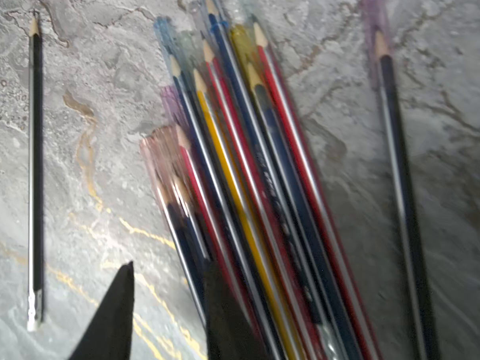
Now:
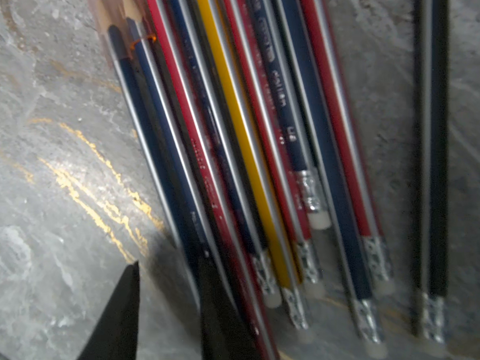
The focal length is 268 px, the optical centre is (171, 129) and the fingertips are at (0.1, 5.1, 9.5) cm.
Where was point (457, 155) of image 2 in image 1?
[445, 313]
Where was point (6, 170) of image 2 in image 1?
[84, 305]
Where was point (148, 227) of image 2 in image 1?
out of view
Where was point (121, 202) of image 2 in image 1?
[175, 339]
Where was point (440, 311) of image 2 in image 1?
out of view
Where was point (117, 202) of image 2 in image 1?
[171, 338]
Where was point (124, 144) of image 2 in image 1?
[177, 288]
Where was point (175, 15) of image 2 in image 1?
[213, 196]
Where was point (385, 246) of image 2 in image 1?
out of view
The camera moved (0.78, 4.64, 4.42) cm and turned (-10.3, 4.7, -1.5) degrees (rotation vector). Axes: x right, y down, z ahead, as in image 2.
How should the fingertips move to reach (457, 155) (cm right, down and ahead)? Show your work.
In image 1: (445, 313)
Lens distortion: small, but non-square pixels can throw off triangulation
Depth ≈ 9.1 cm
Right of the camera = (x - centre x) · depth / focal length = (457 - 171) · 9.1 / 268 = 9.7 cm
Down from the camera = (y - centre y) · depth / focal length = (155 - 129) · 9.1 / 268 = 0.9 cm
From the fingertips = (right, down, depth) - fingertips = (9.7, 0.9, 9.1) - (0.1, 5.1, 9.5) = (9.6, -4.2, -0.4) cm
Would the fingertips close on that exact spot? no
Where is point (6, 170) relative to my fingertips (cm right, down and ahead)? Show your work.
In image 1: (84, 305)
Lens distortion: small, but non-square pixels can throw off triangulation
Depth ≈ 11.6 cm
Right of the camera = (x - centre x) · depth / focal length = (6 - 171) · 11.6 / 268 = -7.1 cm
Down from the camera = (y - centre y) · depth / focal length = (170 - 129) · 11.6 / 268 = 1.8 cm
From the fingertips = (right, down, depth) - fingertips = (-7.1, 1.8, 11.6) - (0.1, 5.1, 9.5) = (-7.2, -3.3, 2.1) cm
Would the fingertips close on that exact spot? no
